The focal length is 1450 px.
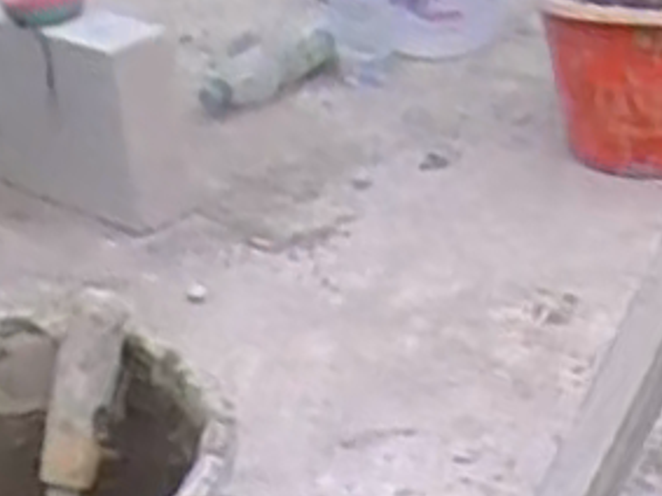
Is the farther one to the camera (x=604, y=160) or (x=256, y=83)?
(x=256, y=83)

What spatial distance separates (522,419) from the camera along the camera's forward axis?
3.761 ft

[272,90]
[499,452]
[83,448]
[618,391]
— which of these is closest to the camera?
[618,391]

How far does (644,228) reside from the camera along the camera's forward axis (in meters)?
1.394

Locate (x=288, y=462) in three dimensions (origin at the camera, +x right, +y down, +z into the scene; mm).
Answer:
(-32, 165, 1117)

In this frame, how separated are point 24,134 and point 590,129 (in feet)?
1.986

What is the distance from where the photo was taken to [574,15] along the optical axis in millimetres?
1396

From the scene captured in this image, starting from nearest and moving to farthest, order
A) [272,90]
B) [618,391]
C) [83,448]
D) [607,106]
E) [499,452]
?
[618,391], [83,448], [499,452], [607,106], [272,90]

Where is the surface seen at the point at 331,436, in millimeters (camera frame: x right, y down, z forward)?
(0, 151, 1159)

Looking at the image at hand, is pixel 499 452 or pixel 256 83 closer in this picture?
pixel 499 452

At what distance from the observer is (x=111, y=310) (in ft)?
2.852

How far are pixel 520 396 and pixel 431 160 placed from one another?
52.4 cm

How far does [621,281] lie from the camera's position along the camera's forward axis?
4.275 ft

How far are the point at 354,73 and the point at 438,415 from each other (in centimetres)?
81.5

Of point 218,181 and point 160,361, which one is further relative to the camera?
point 218,181

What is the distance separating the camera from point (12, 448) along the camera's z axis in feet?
3.120

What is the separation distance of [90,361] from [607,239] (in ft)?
2.251

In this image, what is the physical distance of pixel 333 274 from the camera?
140.1 centimetres

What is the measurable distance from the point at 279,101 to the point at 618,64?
0.504m

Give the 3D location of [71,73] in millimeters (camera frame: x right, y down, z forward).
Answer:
(-259, -174, 1467)

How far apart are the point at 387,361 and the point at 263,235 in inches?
12.15

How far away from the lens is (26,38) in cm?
149.1

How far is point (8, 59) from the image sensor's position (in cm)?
153.1
